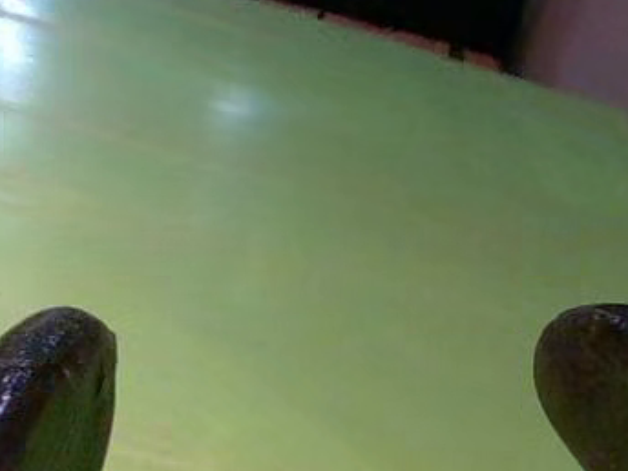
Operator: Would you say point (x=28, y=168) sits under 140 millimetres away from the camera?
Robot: no
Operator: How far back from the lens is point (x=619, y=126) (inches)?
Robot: 21.0 inches
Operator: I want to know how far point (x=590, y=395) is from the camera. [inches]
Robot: 3.6 inches
